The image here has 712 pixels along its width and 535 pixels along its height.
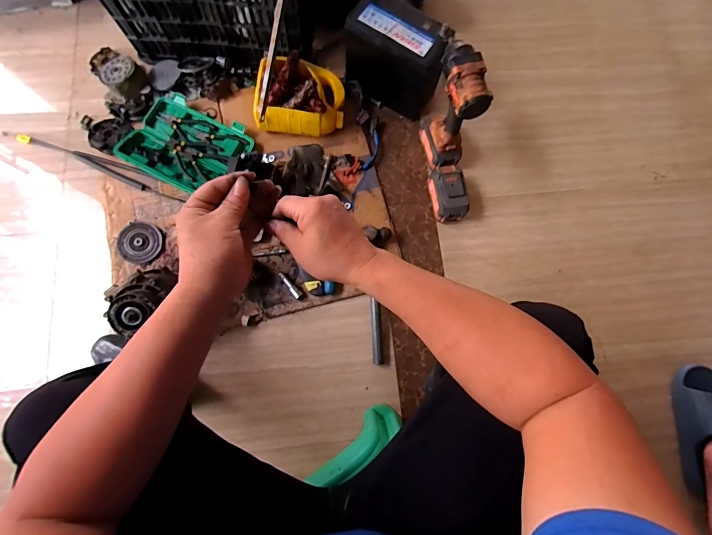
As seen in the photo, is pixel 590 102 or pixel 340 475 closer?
pixel 340 475

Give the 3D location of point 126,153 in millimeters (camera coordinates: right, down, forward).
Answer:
(-587, -290, 913)

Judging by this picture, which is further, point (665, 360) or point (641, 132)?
point (641, 132)

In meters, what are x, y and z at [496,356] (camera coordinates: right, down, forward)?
(0.124, 0.078, 0.314)

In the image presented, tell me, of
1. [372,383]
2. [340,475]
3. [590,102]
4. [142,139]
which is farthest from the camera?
[590,102]

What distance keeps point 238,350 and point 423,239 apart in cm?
53.4

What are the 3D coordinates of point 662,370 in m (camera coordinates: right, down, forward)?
(0.745, 0.251, 0.869)

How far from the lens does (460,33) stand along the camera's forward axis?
1.075 metres

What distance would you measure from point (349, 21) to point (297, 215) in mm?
722

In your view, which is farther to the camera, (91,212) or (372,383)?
(91,212)

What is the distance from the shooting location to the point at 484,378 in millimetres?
321

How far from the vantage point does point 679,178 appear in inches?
38.96

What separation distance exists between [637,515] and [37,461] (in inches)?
16.94

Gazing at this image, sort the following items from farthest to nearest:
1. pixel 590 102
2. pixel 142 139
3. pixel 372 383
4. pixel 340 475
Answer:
pixel 590 102
pixel 142 139
pixel 372 383
pixel 340 475

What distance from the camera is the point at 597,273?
3.029 ft

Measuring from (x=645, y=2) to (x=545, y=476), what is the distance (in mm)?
1582

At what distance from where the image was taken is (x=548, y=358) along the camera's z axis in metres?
0.305

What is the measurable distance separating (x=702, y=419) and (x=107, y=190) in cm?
152.7

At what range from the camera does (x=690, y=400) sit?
2.756 feet

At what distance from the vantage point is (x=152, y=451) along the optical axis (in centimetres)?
33.5

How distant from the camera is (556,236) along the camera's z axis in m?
0.934

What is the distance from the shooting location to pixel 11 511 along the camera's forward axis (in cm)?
27.3

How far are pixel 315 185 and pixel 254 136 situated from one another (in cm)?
22.1
